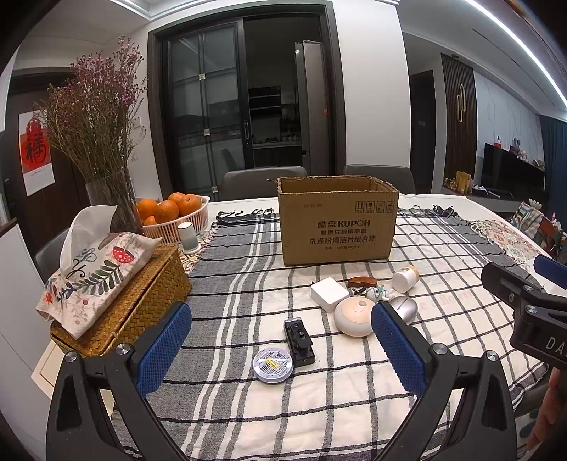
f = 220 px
| the cardboard box located at column 338, row 221 compared to the flat round tin located at column 273, row 364, nearer | The flat round tin |
| the spot at pixel column 455, row 170 depth value | 218.3 centimeters |
| nearer item, the spot at pixel column 385, row 230 vs the spot at pixel column 331, row 397 | The spot at pixel column 331, row 397 |
| lens-to-spot at pixel column 112, row 161 distance | 34.4 centimeters |
| the spot at pixel column 155, row 172 observed depth | 160.1 centimeters |
| the spot at pixel column 230, row 269 vs the spot at pixel column 192, row 300 depth delta | 8.3 centimeters |
| estimated 3D distance, the cardboard box located at column 338, row 221 to the flat round tin located at column 273, row 364 | 26.7 centimeters |
